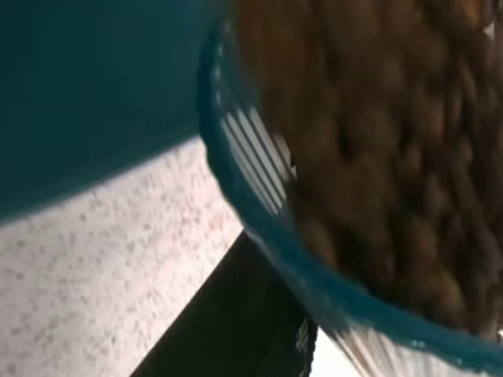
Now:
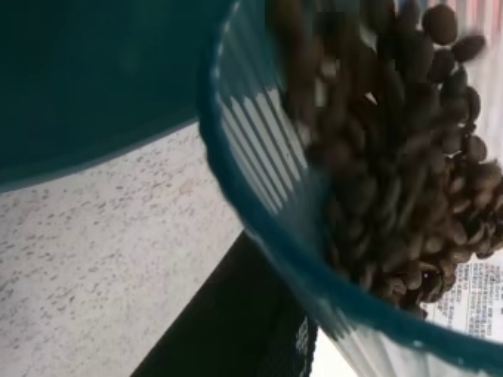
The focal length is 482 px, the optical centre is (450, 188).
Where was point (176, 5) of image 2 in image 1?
[148, 29]
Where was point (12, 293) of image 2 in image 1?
[52, 338]
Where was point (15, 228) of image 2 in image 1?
[45, 273]
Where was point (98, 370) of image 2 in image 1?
out of view
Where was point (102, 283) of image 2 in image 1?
[143, 322]
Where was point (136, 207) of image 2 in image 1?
[167, 245]
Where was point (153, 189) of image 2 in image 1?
[182, 226]
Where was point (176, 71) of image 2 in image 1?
[145, 98]
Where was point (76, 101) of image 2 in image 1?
[28, 136]
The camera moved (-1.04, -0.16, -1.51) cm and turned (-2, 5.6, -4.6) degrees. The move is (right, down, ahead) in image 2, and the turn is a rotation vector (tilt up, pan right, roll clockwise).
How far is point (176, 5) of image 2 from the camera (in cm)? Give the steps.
Same point in image 1: (148, 29)
Lens distortion: small
Corrected for the turn = (148, 29) rotated by (2, -5.6, 4.6) degrees = (89, -30)
Parallax in x = 89 - 176 = -87 px
Pixels from centre = 89 - 450 = -361 px
Depth = (focal length × move right - pixels from centre × move ahead) / parallax = (482 × (-1.04) - (-361) × (-1.51)) / (-87) = (-501.28 - 545.11) / (-87) = -1046.39 / (-87) = 12.0 cm
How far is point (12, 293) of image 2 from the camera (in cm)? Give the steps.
Same point in image 1: (52, 338)
Lens distortion: too large to triangulate
Depth ≈ 22.9 cm
